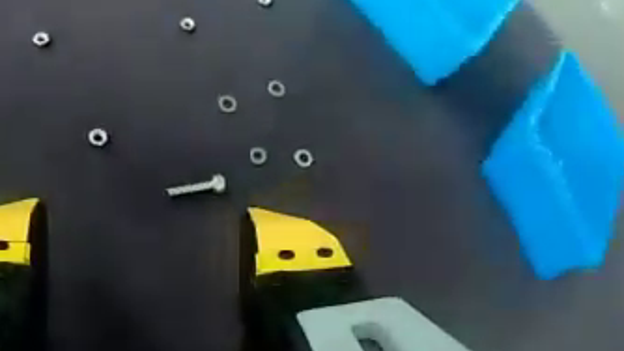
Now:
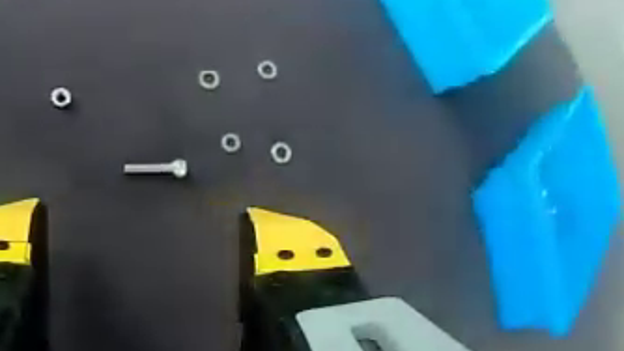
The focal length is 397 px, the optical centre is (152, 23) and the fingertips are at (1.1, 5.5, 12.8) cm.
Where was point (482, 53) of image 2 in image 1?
[463, 41]
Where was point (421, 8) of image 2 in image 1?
[402, 13]
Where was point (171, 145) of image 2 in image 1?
[205, 165]
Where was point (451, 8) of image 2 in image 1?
[429, 8]
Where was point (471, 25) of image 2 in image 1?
[450, 19]
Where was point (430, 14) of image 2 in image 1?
[411, 16]
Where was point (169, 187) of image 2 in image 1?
[206, 203]
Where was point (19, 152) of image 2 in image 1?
[59, 189]
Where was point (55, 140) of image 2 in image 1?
[95, 176]
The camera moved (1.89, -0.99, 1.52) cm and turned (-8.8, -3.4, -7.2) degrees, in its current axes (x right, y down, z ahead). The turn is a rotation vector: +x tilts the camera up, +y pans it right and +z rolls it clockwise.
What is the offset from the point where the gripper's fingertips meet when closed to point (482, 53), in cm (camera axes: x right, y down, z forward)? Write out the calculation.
Match in image 1: (463, 41)
Lens distortion: too large to triangulate
Estimated depth ≈ 15.5 cm
Right of the camera ≈ 17.5 cm
Down from the camera ≈ 1.6 cm
Offset = (right, down, depth) - fingertips = (17.5, 1.6, 15.5) - (1.1, 5.5, 12.8) = (16.4, -3.9, 2.7) cm
Between the fingers? no
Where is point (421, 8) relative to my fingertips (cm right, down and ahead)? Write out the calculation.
Match in image 1: (402, 13)
Lens distortion: too large to triangulate
Estimated depth ≈ 19.1 cm
Right of the camera ≈ 15.6 cm
Down from the camera ≈ -0.9 cm
Offset = (right, down, depth) - fingertips = (15.6, -0.9, 19.1) - (1.1, 5.5, 12.8) = (14.5, -6.4, 6.3) cm
Between the fingers? no
